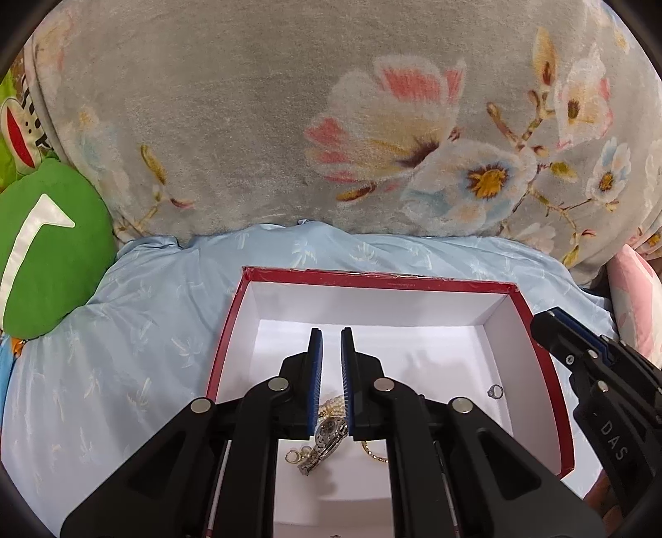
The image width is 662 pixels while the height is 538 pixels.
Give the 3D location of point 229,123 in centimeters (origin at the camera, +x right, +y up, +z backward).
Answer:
(-11.8, 16.8, -24.3)

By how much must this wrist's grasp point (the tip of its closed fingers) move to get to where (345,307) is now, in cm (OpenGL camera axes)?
(1.7, -0.9, -15.6)

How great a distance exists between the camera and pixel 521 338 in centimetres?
23.7

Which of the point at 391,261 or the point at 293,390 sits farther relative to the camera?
the point at 391,261

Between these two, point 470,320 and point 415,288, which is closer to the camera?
point 415,288

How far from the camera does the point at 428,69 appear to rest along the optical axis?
0.187 m

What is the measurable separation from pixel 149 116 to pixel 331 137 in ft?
0.765

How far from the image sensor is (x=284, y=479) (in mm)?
177

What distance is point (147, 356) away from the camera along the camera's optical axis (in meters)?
0.247

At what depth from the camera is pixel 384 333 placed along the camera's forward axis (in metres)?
0.308

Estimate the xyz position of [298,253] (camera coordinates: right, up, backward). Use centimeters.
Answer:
(-4.2, 2.0, -33.1)

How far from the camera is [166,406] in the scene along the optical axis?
211 millimetres

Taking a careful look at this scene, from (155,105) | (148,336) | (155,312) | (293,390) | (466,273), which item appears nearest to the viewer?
(293,390)

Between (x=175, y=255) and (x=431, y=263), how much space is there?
1.263ft

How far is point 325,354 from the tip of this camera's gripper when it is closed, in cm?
16.5

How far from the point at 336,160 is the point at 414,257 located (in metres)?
0.168

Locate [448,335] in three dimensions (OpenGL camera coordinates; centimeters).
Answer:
(15.9, -9.1, -31.0)

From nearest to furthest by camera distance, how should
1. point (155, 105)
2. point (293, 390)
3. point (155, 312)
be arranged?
point (293, 390), point (155, 105), point (155, 312)

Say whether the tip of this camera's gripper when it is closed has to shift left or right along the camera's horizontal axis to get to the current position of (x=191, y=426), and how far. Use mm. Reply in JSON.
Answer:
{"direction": "left", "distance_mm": 37}

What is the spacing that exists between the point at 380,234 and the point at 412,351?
0.625 ft

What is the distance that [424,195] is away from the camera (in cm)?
34.2

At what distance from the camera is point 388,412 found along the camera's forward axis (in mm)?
66

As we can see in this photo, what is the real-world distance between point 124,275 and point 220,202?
212mm

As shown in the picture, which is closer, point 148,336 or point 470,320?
point 148,336

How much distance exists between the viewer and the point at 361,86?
0.694ft

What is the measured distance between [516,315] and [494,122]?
245 millimetres

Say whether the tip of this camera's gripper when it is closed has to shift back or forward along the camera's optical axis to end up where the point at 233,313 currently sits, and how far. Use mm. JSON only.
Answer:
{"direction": "forward", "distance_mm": 85}
